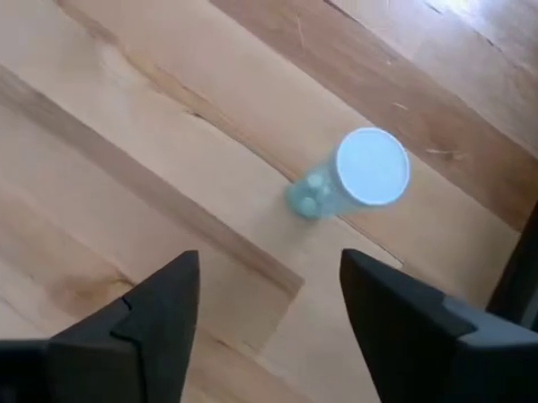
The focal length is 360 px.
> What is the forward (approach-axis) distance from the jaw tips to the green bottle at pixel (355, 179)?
1.6 centimetres.
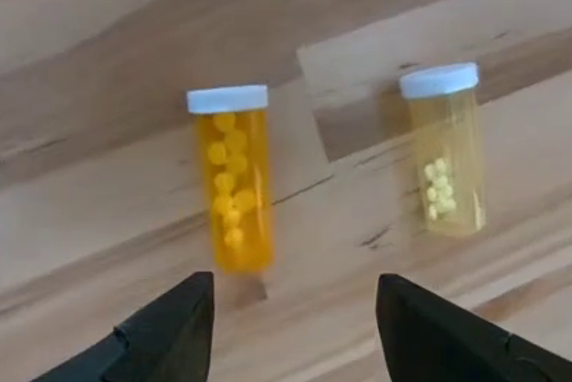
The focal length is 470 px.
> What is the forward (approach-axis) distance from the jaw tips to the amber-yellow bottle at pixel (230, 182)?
5.9 centimetres.
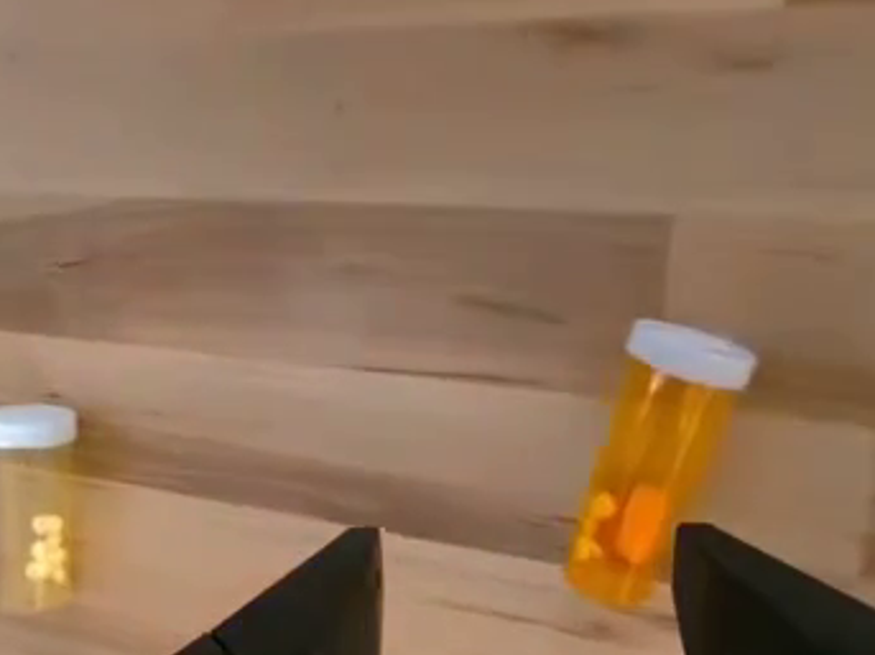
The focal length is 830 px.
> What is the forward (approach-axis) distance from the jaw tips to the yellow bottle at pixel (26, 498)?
14.1 centimetres.
